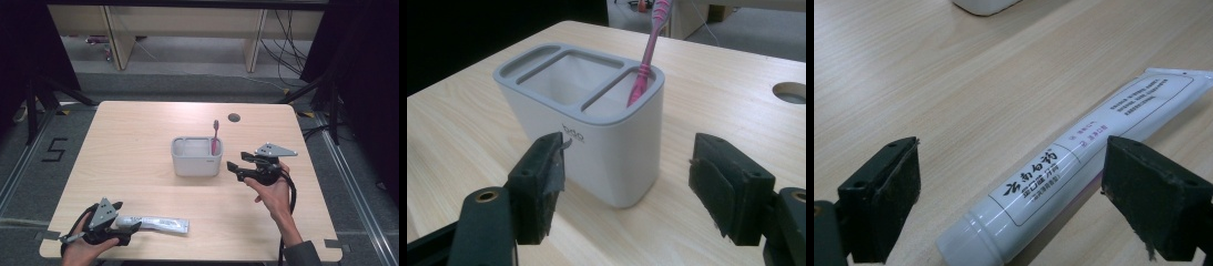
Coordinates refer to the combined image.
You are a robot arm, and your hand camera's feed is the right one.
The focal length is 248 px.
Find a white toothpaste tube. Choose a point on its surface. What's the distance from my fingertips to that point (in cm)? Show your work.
Where the fingertips would meet: at (1013, 148), depth: about 11.4 cm
White toothpaste tube: at (1070, 171), depth: about 11.9 cm
Forward = object depth - fingertip depth = 11.9 - 11.4 = 0.5 cm
Right of the fingertips: about 2.8 cm
Down from the fingertips: about 1.2 cm
Distance = sqrt(forward^2 + right^2 + down^2) = sqrt(0.5^2 + 2.8^2 + 1.2^2) = 3.1 cm
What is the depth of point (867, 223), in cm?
6.2
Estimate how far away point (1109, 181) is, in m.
0.091
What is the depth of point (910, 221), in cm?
13.3
